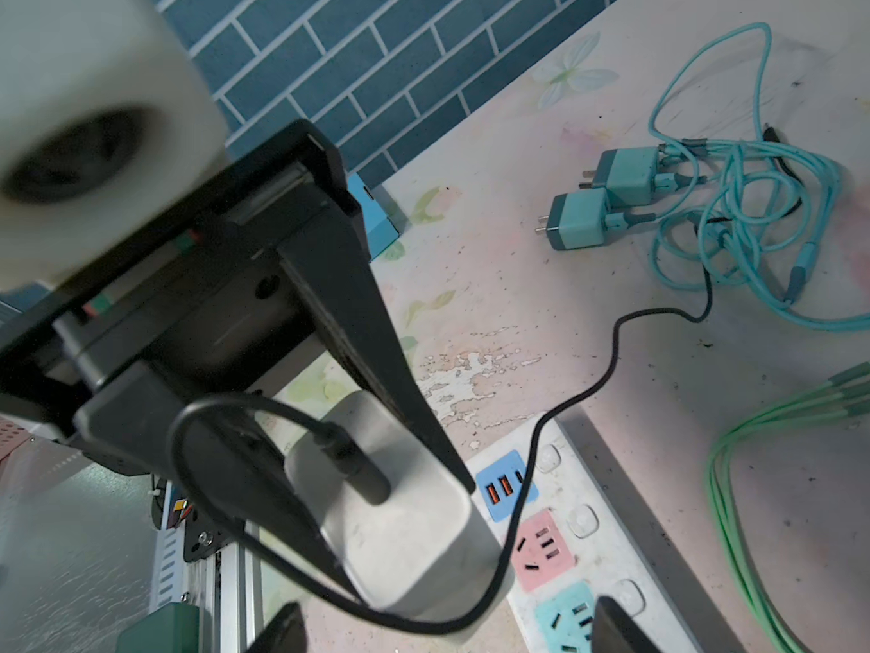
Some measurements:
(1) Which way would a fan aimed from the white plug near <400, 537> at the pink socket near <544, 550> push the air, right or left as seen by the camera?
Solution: right
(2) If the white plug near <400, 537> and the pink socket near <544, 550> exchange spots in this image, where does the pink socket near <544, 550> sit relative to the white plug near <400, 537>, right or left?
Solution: left
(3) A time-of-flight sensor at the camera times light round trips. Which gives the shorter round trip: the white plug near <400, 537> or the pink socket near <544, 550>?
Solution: the white plug
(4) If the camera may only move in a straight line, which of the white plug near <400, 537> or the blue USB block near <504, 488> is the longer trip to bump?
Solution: the blue USB block
